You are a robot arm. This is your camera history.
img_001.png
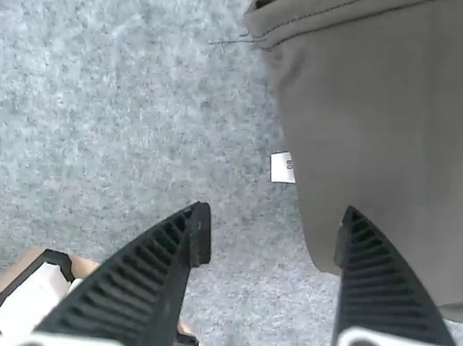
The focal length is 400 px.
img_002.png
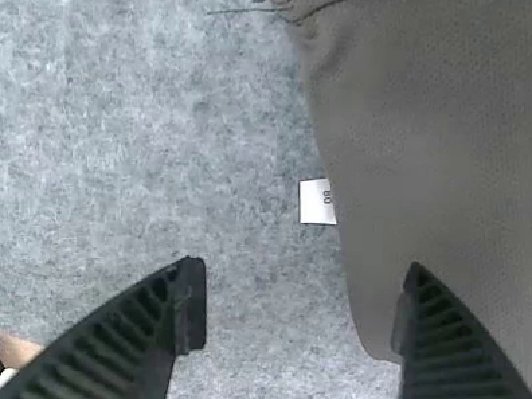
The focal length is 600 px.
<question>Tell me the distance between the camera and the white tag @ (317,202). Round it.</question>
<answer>Around 0.19 m</answer>
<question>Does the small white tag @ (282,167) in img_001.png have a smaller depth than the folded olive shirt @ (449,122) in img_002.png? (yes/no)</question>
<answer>No</answer>
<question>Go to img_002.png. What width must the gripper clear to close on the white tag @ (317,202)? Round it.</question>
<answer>Around 0.01 m</answer>
